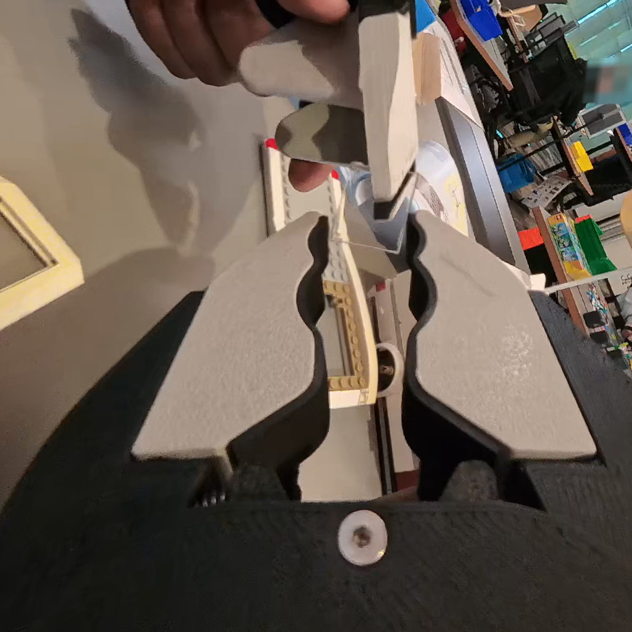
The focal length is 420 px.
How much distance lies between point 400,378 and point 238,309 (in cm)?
17.8

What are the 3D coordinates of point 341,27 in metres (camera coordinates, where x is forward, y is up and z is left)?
(0.128, 0.098, -0.009)

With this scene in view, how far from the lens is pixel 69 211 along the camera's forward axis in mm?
171

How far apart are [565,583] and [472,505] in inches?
0.47

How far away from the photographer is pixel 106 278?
174mm

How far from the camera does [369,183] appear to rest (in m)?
0.309

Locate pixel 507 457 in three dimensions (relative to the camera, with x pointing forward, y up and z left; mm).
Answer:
(64, -20, -29)

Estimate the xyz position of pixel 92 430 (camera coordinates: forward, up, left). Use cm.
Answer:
(7.5, -1.6, 3.3)

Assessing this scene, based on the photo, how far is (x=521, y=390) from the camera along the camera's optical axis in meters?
0.071

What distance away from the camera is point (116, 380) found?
8.2 cm

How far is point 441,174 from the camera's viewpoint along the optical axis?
33.9cm

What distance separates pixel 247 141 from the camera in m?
0.249

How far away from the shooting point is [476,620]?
48 mm

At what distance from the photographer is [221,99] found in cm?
24.1
